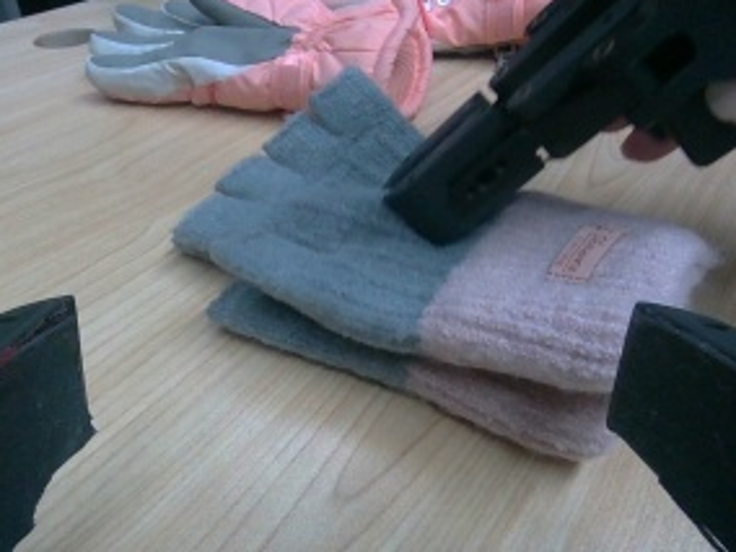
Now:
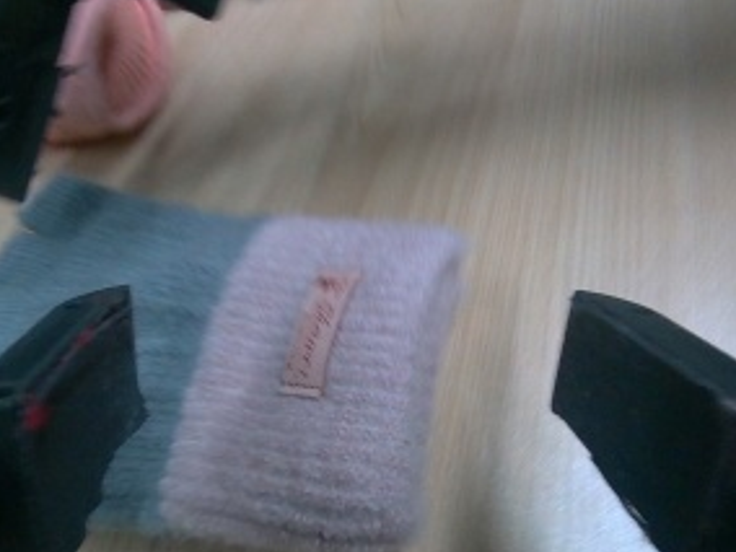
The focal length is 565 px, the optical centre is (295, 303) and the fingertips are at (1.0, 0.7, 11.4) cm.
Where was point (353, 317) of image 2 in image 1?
[624, 246]
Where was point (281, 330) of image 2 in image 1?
[551, 246]
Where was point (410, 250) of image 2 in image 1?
[672, 231]
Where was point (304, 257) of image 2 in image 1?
[578, 213]
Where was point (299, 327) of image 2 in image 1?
[572, 243]
